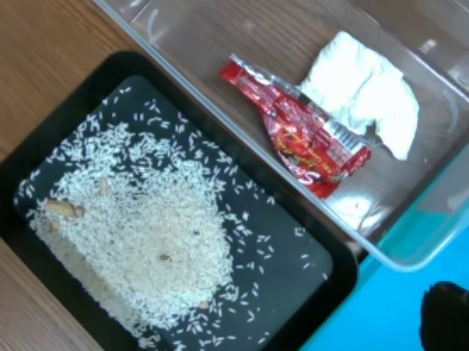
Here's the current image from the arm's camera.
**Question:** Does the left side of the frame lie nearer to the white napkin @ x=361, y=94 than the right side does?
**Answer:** no

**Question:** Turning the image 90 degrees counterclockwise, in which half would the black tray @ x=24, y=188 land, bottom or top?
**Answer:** bottom

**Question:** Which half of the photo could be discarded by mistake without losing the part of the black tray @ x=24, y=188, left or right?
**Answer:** right

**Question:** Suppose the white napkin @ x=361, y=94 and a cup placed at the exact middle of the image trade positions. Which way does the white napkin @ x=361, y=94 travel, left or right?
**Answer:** left

